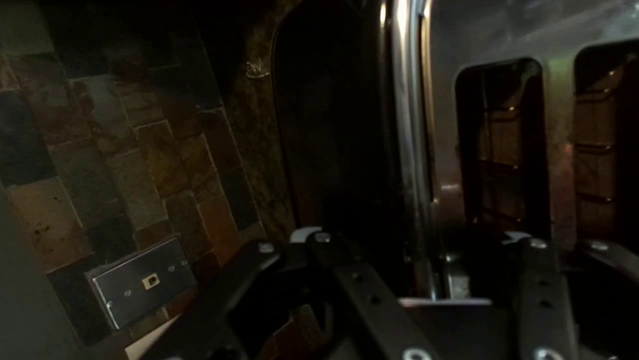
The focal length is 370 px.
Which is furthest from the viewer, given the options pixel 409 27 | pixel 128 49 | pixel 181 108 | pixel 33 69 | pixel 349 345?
pixel 181 108

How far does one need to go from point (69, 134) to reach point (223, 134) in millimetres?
205

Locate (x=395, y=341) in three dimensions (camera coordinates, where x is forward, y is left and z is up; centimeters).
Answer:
(7.3, -1.4, -3.2)

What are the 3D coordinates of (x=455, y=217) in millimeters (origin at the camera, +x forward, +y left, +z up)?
(140, -51, -14)

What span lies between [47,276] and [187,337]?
0.442m

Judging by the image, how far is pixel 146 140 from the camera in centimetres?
49.7

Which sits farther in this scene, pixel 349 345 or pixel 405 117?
pixel 405 117

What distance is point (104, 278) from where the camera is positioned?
454 millimetres

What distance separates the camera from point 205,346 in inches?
3.15

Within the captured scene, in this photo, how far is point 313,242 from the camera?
124 millimetres

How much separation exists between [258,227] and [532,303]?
0.561 meters

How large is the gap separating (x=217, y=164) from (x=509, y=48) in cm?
49.5

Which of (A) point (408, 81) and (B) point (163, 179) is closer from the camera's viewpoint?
(A) point (408, 81)

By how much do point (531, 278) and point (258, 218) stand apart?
55.3cm

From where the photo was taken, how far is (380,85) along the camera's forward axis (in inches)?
5.19

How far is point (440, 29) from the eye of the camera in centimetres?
12.6

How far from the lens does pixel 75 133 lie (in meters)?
0.440

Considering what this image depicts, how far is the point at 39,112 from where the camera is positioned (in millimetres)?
415

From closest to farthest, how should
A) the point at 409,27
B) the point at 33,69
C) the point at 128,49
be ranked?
the point at 409,27 < the point at 33,69 < the point at 128,49

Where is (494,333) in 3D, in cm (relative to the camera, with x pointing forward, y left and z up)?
(8.5, -4.0, -3.5)

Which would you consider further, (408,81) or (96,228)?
(96,228)

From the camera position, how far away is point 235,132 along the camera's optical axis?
585 mm

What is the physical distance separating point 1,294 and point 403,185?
460mm
